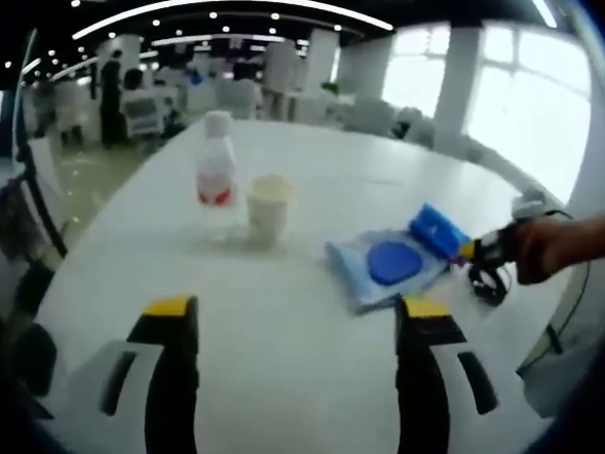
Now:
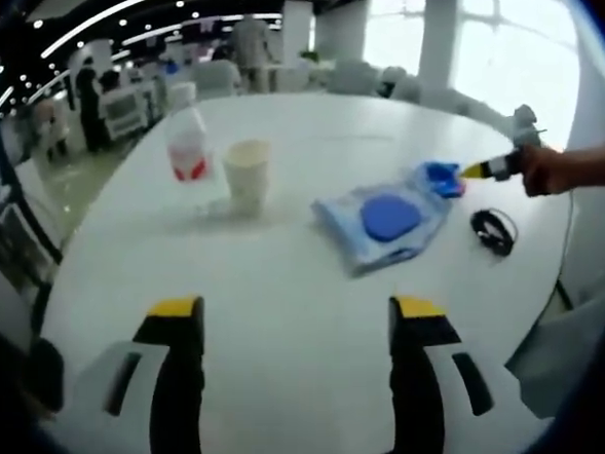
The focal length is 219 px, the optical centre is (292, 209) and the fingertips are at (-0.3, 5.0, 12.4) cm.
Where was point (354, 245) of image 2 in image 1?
[359, 286]
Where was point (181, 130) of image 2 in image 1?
[212, 157]
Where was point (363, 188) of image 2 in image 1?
[371, 233]
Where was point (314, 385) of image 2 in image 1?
[310, 410]
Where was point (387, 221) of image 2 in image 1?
[390, 266]
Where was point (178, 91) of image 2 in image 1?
[214, 118]
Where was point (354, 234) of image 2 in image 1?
[360, 276]
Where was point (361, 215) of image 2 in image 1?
[367, 258]
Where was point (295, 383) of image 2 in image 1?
[291, 407]
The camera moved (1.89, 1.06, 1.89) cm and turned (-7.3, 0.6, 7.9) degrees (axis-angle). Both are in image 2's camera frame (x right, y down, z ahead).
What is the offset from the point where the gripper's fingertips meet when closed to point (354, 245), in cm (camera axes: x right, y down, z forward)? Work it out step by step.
Same point in image 1: (359, 286)
Lens distortion: small
Without the rotation = (359, 286) rotated by (7.3, -0.6, -7.9) degrees = (362, 246)
Shift in x = 362 - 354 = 8 px, too small to triangulate
Depth: about 24.2 cm
Right of the camera: about 7.1 cm
Down from the camera: about 4.1 cm
Offset = (right, down, depth) - fingertips = (7.1, 4.1, 24.2) - (-0.3, 5.0, 12.4) = (7.4, -0.9, 11.8) cm
If I closed now, would that point be between the fingertips? no
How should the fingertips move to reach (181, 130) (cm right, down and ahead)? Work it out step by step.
Same point in image 1: (212, 157)
Lens distortion: too large to triangulate
Depth: about 20.7 cm
Right of the camera: about -12.3 cm
Down from the camera: about -8.6 cm
Offset = (right, down, depth) - fingertips = (-12.3, -8.6, 20.7) - (-0.3, 5.0, 12.4) = (-12.0, -13.6, 8.3) cm
If I closed now, would that point be between the fingertips? no
